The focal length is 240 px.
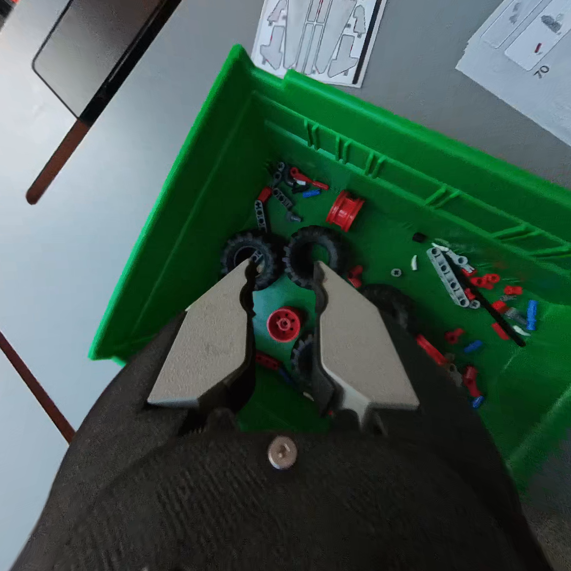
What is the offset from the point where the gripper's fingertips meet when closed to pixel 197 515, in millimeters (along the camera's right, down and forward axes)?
(-15, 55, -110)

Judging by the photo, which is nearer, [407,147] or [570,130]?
[407,147]

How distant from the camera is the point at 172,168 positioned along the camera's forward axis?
142 millimetres

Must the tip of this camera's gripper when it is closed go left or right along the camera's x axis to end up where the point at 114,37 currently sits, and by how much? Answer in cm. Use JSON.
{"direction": "left", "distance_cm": 18.5}

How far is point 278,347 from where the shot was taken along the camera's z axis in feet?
0.780

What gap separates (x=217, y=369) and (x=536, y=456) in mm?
221

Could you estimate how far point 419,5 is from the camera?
7.98 inches

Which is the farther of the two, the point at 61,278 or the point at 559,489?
the point at 61,278

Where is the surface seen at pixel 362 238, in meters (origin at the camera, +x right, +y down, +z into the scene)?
(0.070, -0.043, 0.218)

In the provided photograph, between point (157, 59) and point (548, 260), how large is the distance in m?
0.384

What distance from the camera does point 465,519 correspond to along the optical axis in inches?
1.63

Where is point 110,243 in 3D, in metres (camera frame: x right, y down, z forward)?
(-0.200, -0.048, 0.274)

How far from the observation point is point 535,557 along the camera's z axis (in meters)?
0.041

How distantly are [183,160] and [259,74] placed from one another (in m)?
0.066

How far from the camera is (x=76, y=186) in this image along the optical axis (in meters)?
0.279

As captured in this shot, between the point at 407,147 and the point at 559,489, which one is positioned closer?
the point at 407,147

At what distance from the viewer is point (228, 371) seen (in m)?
0.071

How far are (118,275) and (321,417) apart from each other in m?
0.265

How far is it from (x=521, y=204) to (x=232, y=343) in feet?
0.507

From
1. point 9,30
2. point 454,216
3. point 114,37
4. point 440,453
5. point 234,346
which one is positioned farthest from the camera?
point 9,30

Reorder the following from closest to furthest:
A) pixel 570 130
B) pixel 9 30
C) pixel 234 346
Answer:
pixel 234 346
pixel 570 130
pixel 9 30

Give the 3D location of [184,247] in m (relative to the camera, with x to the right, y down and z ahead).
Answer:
(-0.077, -0.028, 0.181)

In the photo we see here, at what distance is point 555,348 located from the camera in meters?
0.174

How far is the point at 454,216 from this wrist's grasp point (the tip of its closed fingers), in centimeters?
11.7

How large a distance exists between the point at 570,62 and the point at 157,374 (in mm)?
339

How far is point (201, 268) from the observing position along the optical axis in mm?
214

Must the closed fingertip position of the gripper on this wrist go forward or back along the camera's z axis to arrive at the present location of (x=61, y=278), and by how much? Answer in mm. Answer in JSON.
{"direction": "forward", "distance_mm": 137}
